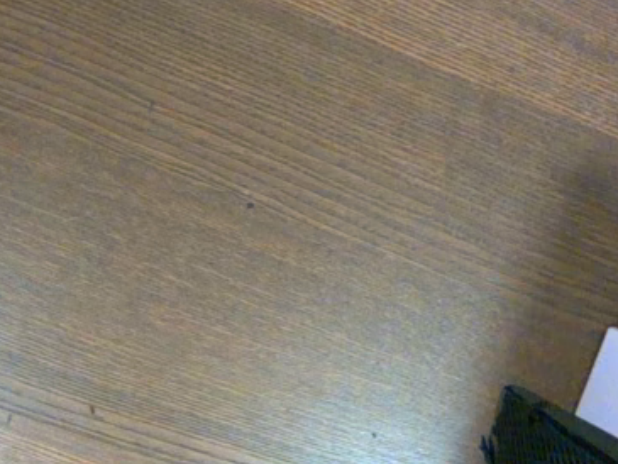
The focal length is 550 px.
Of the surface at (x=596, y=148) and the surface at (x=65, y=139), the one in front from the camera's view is the surface at (x=65, y=139).
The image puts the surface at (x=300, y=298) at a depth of 31 centimeters.
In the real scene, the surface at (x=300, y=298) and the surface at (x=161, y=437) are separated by 12 centimeters, point to point.
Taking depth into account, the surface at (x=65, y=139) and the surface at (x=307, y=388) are 20 centimeters apart.
